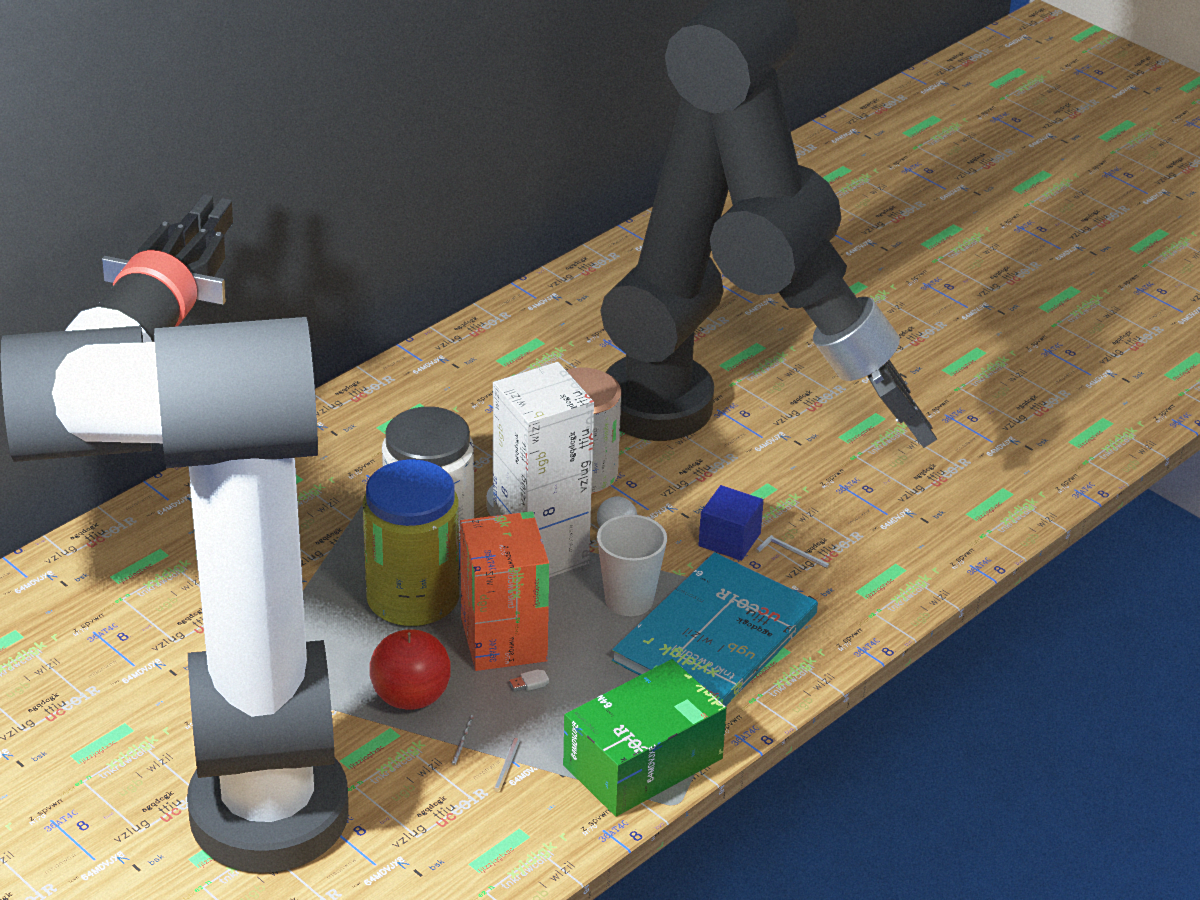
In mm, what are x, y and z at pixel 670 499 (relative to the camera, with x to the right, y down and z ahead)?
(71, 50, 2602)

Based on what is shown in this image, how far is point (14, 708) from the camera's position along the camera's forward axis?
234.9 centimetres

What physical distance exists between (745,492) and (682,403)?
0.400 ft

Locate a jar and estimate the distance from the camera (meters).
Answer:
(411, 542), 2.374 meters

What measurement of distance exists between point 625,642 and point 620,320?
364mm

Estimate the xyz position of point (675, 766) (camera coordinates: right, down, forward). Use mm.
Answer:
(66, 277, 2280)

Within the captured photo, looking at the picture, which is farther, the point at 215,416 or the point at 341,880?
the point at 341,880

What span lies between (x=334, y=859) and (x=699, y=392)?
27.61 inches

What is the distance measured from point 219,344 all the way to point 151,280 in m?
0.354

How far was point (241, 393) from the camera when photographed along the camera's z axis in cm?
190.4

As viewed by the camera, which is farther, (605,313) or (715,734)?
(605,313)

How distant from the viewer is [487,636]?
7.798ft

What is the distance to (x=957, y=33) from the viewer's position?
11.235 ft

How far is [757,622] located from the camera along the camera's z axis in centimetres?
244.1

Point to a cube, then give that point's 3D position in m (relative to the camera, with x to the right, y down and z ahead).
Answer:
(730, 522), at (0.126, 0.070, 2.508)

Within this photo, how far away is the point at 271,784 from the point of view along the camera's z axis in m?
2.175

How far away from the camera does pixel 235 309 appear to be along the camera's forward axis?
2.664 m

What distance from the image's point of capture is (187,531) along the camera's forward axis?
8.351 ft

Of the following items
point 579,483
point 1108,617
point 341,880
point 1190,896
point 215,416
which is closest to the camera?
point 215,416
